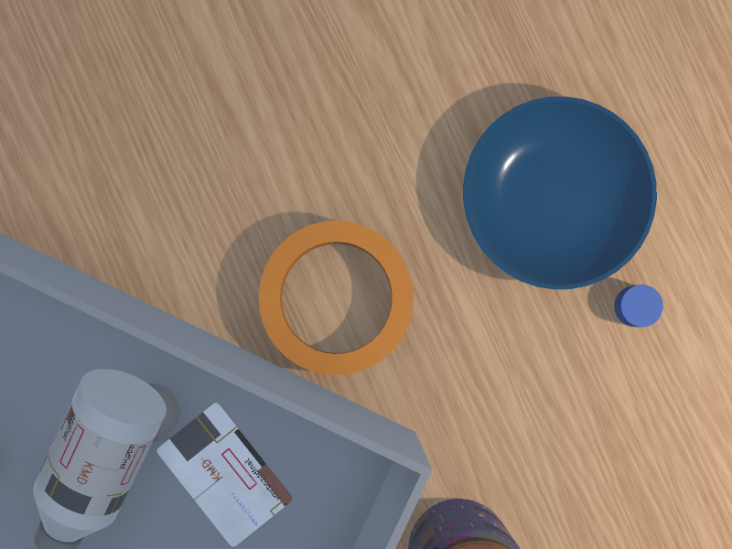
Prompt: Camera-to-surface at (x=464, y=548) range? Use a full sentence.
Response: Along the camera's viewing axis, the surface at (x=464, y=548) is 680 millimeters out.

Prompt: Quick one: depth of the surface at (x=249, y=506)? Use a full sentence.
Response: From where the picture was taken, the surface at (x=249, y=506) is about 830 millimeters away.

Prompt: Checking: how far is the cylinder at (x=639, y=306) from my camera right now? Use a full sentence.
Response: The cylinder at (x=639, y=306) lies at roughly 817 millimeters from the camera.

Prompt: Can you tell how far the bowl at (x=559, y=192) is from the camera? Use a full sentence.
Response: The photo places the bowl at (x=559, y=192) at a depth of 838 millimeters.

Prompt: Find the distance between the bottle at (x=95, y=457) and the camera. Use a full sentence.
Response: In this image, the depth of the bottle at (x=95, y=457) is roughly 744 millimeters.

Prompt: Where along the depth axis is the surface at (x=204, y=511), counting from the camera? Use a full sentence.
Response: Seen from the camera, the surface at (x=204, y=511) lies at a depth of 830 millimeters.

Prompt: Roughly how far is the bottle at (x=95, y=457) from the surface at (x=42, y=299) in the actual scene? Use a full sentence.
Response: The direct distance between the bottle at (x=95, y=457) and the surface at (x=42, y=299) works out to 145 millimeters.

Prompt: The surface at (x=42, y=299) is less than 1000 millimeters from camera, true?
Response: yes

